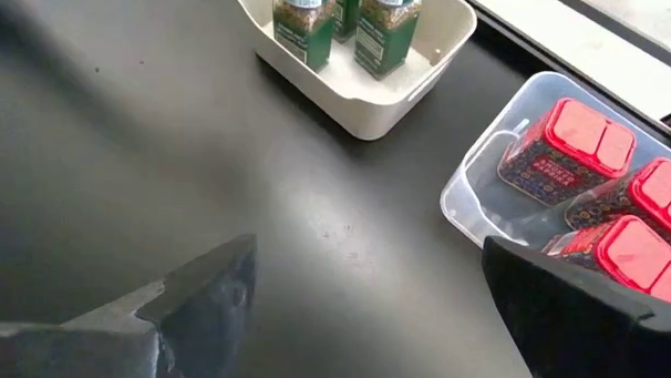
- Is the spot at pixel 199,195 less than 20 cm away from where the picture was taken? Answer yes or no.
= no
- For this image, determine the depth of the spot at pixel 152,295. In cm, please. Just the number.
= 6.8
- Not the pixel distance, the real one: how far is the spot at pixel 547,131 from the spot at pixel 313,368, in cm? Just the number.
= 26.1
